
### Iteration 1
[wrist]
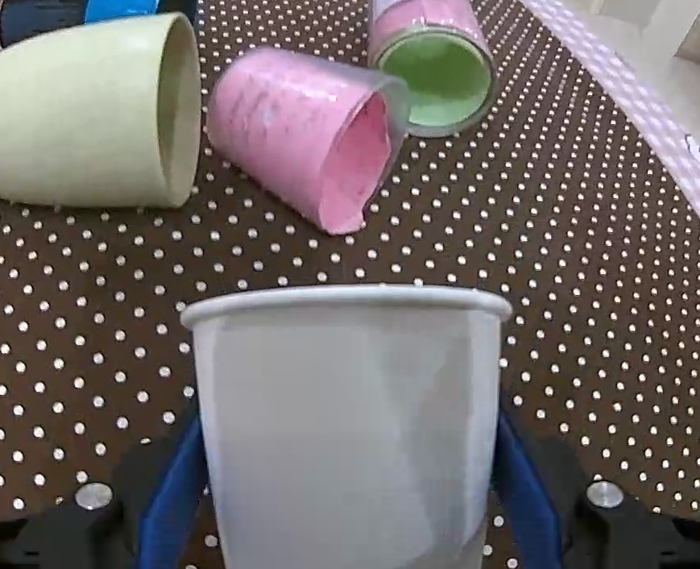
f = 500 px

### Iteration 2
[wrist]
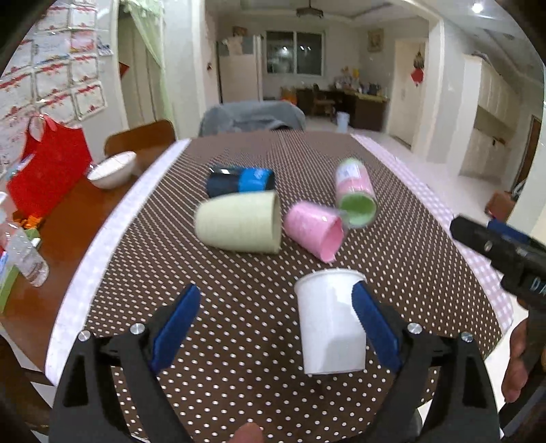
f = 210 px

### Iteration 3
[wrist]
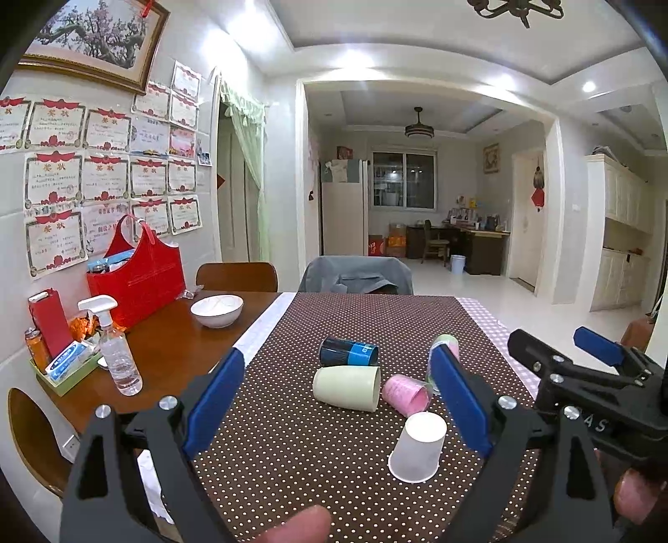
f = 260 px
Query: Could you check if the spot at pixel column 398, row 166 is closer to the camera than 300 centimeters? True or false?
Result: False.
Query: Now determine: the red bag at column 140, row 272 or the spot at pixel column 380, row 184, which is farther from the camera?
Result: spot at pixel column 380, row 184
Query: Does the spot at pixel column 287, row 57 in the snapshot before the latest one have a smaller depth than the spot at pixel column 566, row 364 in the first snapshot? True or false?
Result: False.
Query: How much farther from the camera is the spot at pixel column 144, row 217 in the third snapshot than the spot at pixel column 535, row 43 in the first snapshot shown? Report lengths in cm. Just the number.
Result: 54.2
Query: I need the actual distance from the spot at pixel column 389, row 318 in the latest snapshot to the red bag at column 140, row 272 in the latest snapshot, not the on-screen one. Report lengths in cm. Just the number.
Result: 85.4
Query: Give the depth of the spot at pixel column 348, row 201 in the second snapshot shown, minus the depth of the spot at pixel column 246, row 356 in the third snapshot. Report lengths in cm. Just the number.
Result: -25.8
